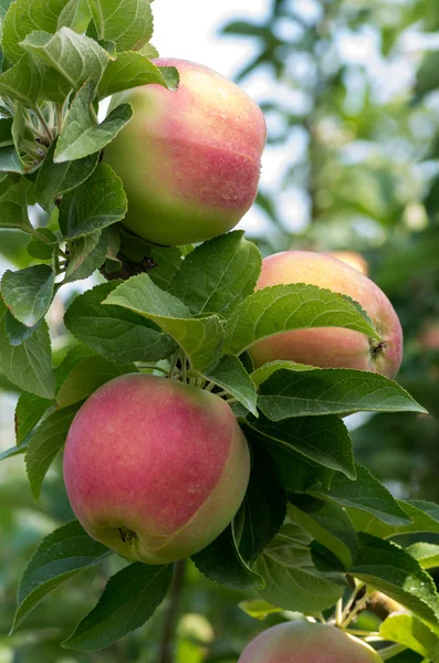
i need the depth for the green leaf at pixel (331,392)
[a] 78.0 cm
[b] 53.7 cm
b
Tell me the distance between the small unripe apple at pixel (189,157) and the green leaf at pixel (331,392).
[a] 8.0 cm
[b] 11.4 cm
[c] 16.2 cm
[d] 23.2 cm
b
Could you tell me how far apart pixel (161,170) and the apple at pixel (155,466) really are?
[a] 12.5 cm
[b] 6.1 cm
a
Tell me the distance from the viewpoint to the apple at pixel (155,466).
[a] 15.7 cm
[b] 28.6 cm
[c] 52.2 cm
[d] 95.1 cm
c
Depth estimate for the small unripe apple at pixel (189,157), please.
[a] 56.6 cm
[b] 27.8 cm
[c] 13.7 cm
a
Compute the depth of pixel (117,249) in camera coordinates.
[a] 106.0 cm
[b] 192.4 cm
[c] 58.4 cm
c
